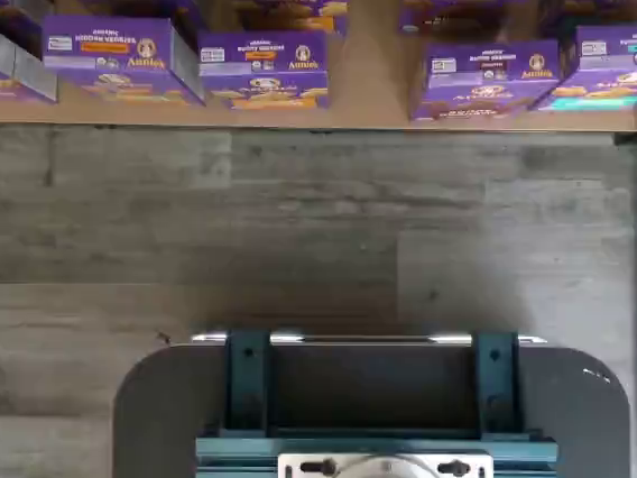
The point at column 157, row 205 vs the purple boxes at column 265, row 67: how much deeper into the scene is the first?
a. 105 mm b. 65 mm c. 172 mm d. 281 mm
-> d.
I need to know which of the point at column 186, row 371 and the point at column 529, row 135 is farther from the camera.
a. the point at column 529, row 135 b. the point at column 186, row 371
-> a.
If I'm looking through this camera, how far away is the point at column 304, row 146?
a. 1914 mm b. 519 mm c. 270 mm d. 997 mm
-> d.
What distance separates the point at column 79, row 181 from the camera?
a. 8258 mm b. 2038 mm c. 4102 mm d. 1012 mm
-> d.
